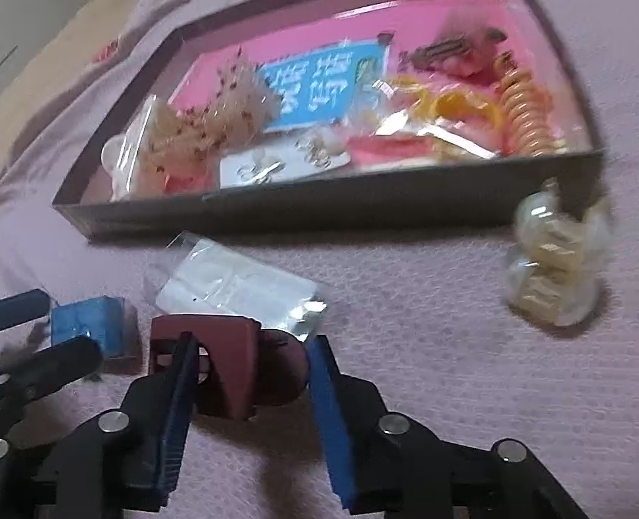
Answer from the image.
Which is more close to camera, the point at <306, 110> or the point at <382, 129>?
[A] the point at <306, 110>
[B] the point at <382, 129>
B
Measure how far the point at <382, 129> and the point at <229, 140> are from each other.
[A] 0.13 meters
[B] 0.08 meters
B
So which is further, the point at <360, 11> or the point at <229, 140>?
[A] the point at <229, 140>
[B] the point at <360, 11>
B
quick check: the point at <401, 340> or the point at <176, 8> closer to cam?
[A] the point at <176, 8>
[B] the point at <401, 340>
B
Along the viewing direction, how far away is the point at <79, 274>?
[A] 0.46 meters
[B] 0.23 meters
[C] 0.11 meters
[D] 0.94 meters
B
